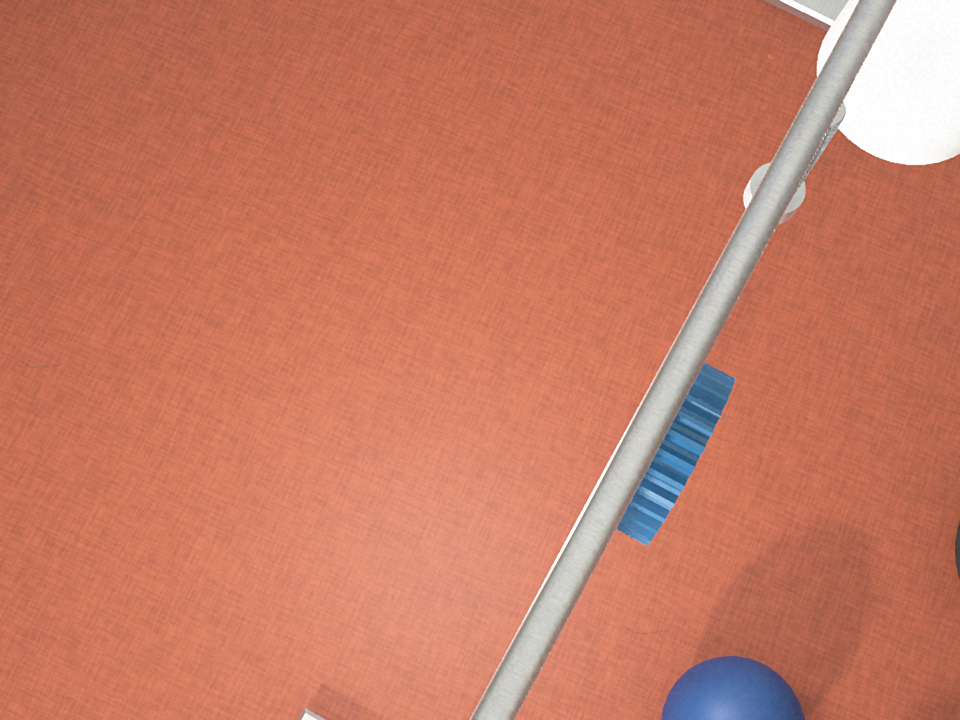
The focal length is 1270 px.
(1) Which one is deeper in the image, the spot at pixel <594, 495> or the spot at pixel <703, 694>?
Solution: The spot at pixel <703, 694>
(2) Between the spot at pixel <703, 694> and the spot at pixel <681, 700>, how far is it? In millimetres, please.
Solution: 13 millimetres
(3) Which one is closer to the lens, the spot at pixel <785, 709> or the spot at pixel <948, 201>, in this image?
Solution: The spot at pixel <785, 709>
(4) Is it the case that the spot at pixel <671, 483> lies farther from the camera than the spot at pixel <532, 277>? True or false?
Solution: False
(5) What's the depth of the spot at pixel <681, 700> in this frame? In millimetres, please.
Solution: 638 millimetres
